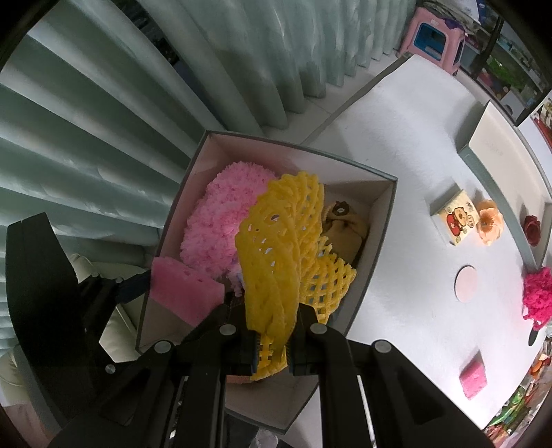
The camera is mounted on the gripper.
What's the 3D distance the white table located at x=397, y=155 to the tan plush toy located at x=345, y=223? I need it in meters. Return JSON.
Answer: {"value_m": 0.147}
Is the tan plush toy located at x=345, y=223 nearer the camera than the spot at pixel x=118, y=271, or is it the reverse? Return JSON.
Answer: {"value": "tan plush toy located at x=345, y=223"}
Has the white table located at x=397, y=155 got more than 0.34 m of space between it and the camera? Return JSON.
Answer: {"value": false}
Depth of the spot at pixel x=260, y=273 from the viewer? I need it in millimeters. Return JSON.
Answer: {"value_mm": 84}
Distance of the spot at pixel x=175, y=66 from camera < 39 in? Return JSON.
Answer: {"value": true}
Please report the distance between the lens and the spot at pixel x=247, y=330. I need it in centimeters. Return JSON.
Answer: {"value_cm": 8.1}
